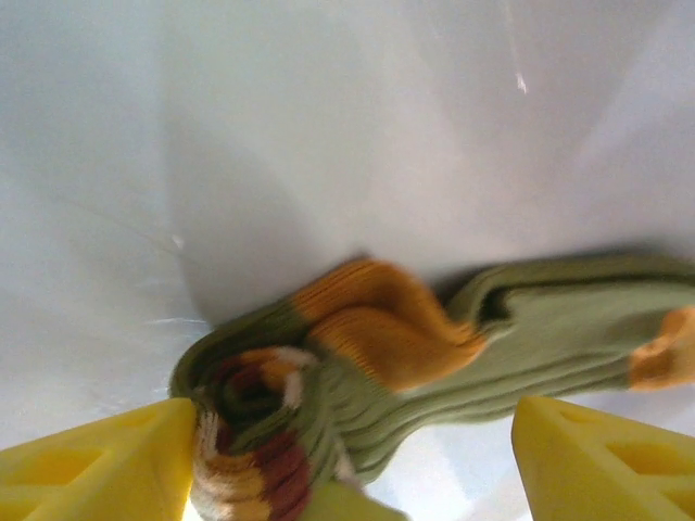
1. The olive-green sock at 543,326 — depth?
Roughly 148 millimetres.
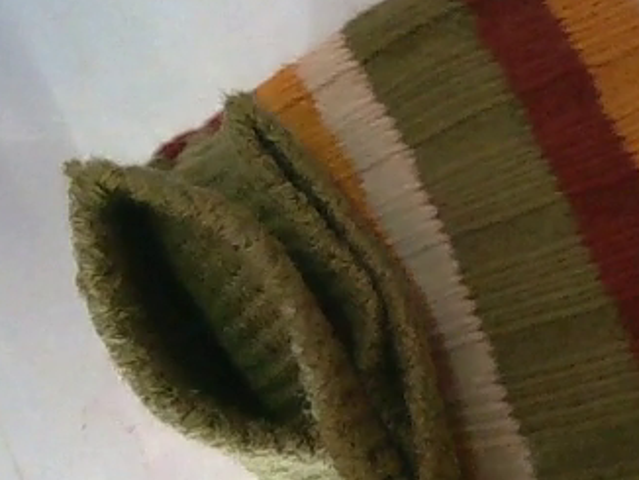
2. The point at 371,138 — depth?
Roughly 118 millimetres.
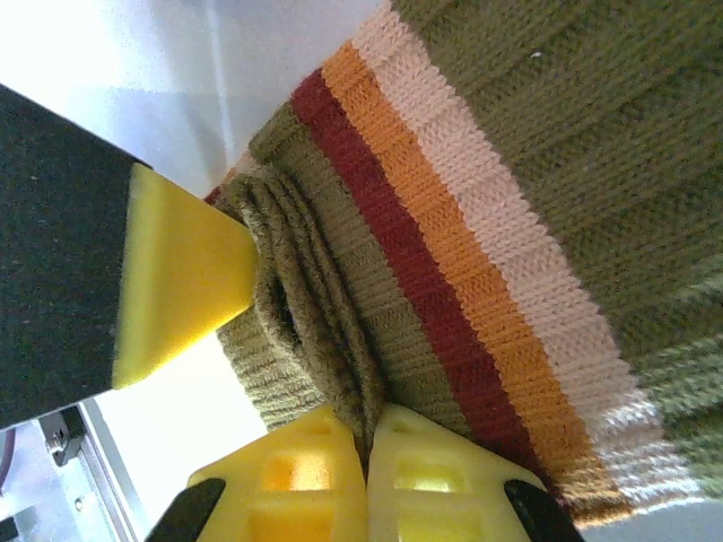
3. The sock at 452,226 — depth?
Roughly 77 millimetres.
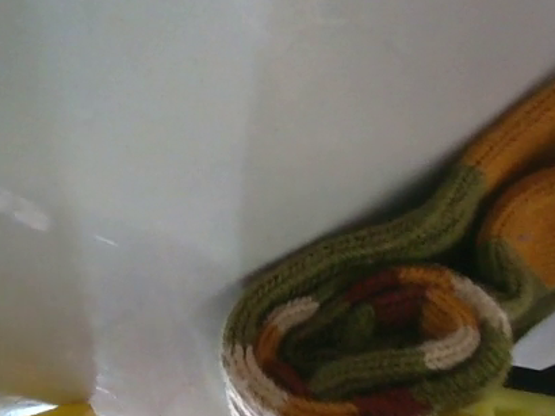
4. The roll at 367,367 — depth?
Roughly 72 millimetres.
